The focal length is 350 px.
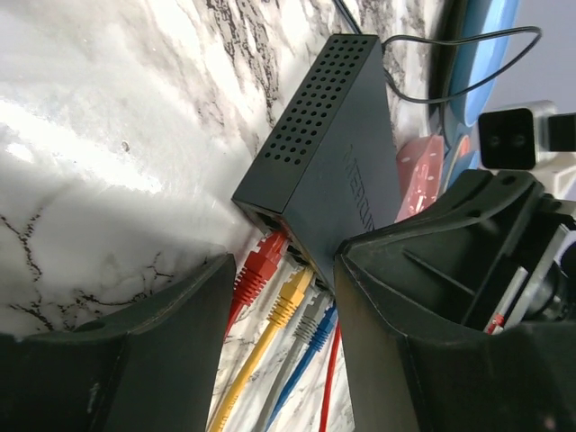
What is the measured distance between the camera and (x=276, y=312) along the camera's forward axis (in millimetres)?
186

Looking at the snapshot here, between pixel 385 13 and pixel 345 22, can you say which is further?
pixel 385 13

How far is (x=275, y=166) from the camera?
14.2 centimetres

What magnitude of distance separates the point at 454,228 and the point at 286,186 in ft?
0.35

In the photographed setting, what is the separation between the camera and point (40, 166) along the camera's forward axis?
0.08 m

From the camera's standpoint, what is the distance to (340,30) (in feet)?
0.59

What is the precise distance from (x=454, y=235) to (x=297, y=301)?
95 millimetres

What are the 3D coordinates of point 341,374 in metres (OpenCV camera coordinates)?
(0.057, 0.171, 0.390)

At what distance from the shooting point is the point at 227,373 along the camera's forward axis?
179 mm

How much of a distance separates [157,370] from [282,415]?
0.713 feet

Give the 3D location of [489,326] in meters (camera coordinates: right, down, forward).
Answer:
(0.104, 0.056, 0.183)

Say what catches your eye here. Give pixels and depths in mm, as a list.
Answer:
- plugs (283, 301): 184 mm

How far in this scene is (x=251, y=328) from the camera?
0.19m

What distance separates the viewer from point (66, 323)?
9.7cm

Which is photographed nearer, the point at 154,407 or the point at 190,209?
the point at 154,407

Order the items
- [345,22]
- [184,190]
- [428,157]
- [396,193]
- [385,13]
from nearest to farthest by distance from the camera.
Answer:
[184,190] → [345,22] → [385,13] → [396,193] → [428,157]

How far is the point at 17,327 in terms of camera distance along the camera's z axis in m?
0.09
